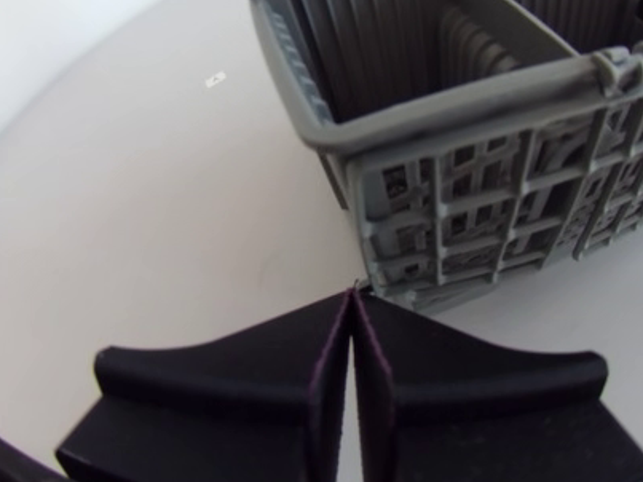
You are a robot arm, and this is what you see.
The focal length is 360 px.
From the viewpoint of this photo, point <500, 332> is 13.6 cm away.
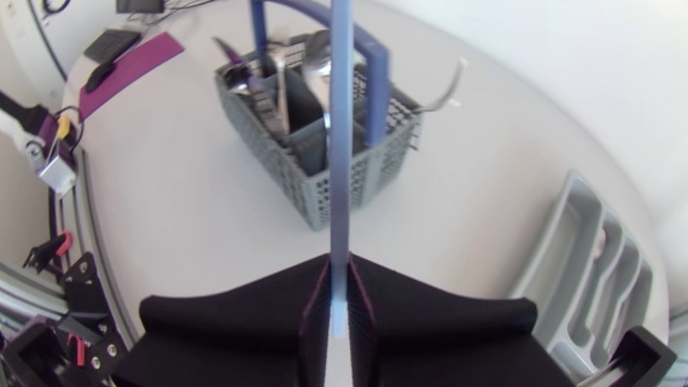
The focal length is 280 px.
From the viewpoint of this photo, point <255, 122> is 26.2 cm away.
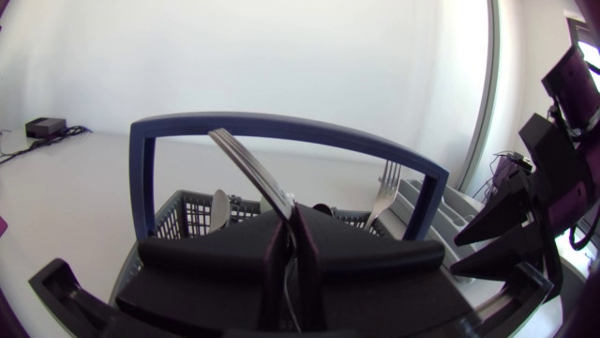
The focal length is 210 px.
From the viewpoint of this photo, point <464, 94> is 81.7 cm away.
